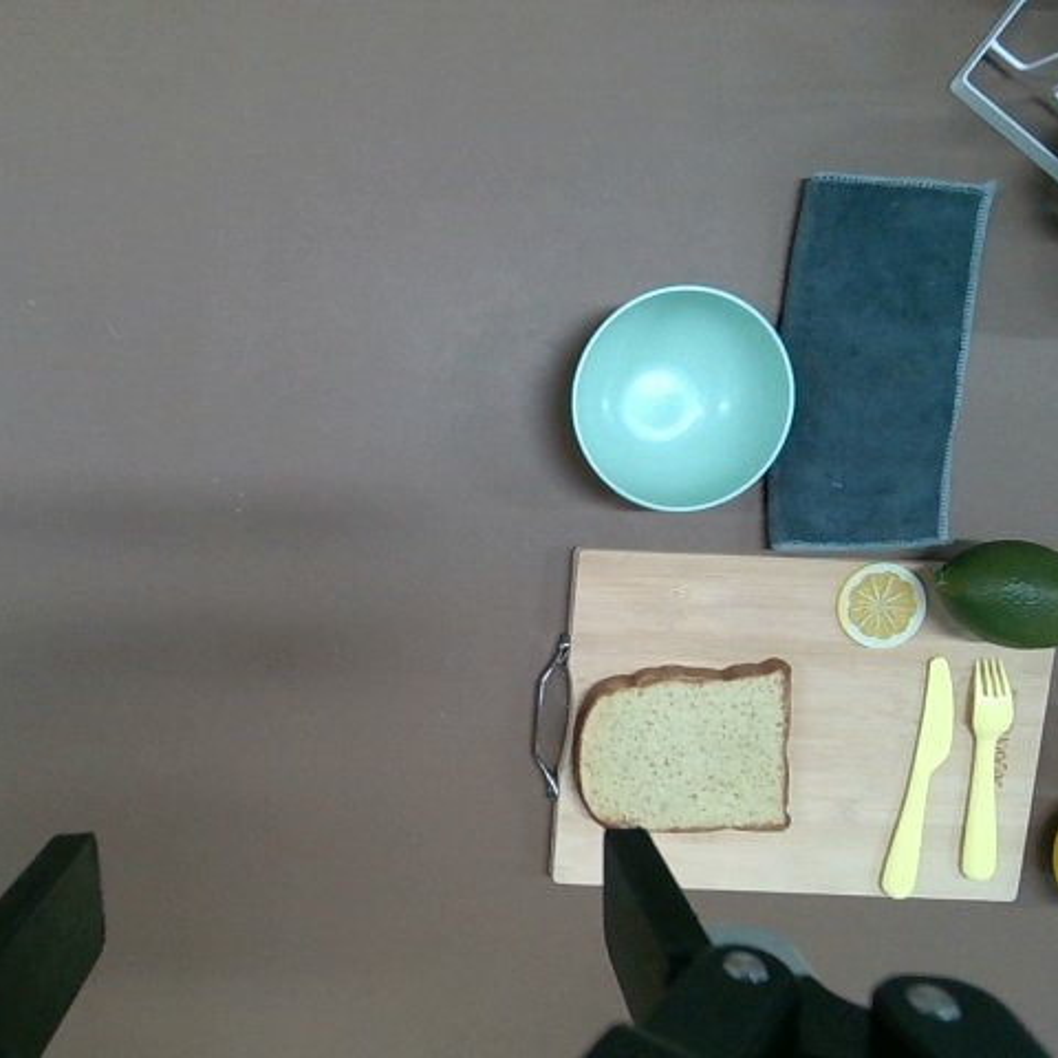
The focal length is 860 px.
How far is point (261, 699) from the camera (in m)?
0.584
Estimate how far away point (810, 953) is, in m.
0.605
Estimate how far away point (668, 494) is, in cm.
52.9
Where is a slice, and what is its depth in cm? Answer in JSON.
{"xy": [682, 748], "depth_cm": 57.8}
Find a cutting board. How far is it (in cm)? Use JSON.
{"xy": [710, 611], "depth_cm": 56.6}
